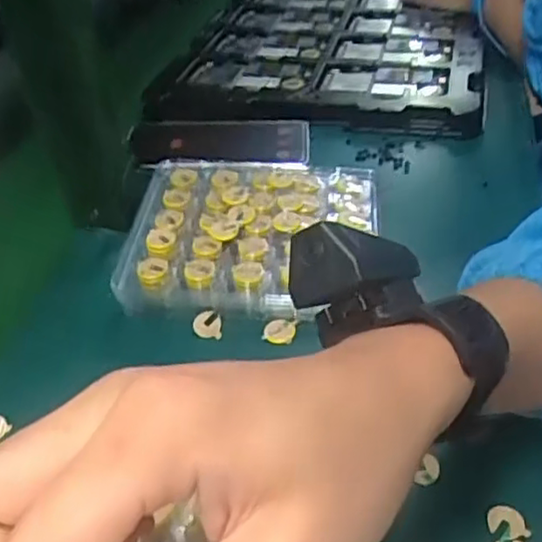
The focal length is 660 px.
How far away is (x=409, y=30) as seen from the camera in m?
0.779

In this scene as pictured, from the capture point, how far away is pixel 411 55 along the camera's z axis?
2.338ft

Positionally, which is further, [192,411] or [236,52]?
[236,52]

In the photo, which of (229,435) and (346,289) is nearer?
(229,435)

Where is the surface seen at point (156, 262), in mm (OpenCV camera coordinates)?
(-75, -6, 441)

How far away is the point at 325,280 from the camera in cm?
25.4

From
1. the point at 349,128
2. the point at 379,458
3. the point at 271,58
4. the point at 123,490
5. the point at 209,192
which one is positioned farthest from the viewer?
the point at 271,58

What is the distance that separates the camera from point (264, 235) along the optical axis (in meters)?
0.458

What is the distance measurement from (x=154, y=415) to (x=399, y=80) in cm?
58.3

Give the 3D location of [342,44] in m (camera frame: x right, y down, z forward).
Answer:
(0.081, -0.255, 0.751)

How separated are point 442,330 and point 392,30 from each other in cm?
62.5

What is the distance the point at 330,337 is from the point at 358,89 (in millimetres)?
449

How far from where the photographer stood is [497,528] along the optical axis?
314 mm

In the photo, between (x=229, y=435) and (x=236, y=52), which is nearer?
(x=229, y=435)

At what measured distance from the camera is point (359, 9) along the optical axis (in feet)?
2.807

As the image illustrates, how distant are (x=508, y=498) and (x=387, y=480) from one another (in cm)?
16.0

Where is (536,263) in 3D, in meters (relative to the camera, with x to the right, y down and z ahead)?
(0.129, -0.004, 0.315)

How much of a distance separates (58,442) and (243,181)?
1.131 ft

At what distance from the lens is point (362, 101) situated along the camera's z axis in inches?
25.27

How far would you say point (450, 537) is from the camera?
12.25 inches

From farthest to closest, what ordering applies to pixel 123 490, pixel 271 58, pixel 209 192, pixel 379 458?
pixel 271 58 > pixel 209 192 > pixel 379 458 > pixel 123 490

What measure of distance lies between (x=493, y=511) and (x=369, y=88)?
0.459 m

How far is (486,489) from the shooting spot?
32.4 cm
